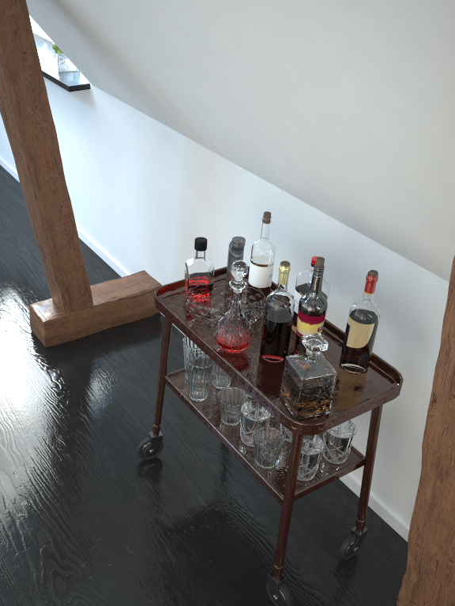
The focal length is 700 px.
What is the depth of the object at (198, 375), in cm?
229.3
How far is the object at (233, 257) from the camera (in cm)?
228.7
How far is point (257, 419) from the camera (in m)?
2.086
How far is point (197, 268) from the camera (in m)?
2.183
